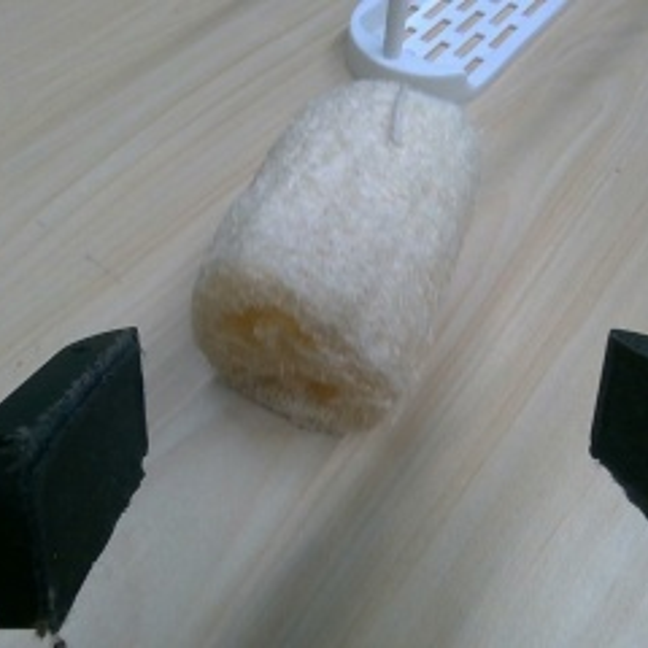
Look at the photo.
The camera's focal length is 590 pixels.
(1) Edge to edge, how wide is the loofah sponge located at 341,257 in m? No need to be exact. Format: JSON
Solution: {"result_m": 0.06}
(2) How long is the loofah sponge located at 341,257, as best you can tell in m? No need to be exact. Format: JSON
Solution: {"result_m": 0.10}
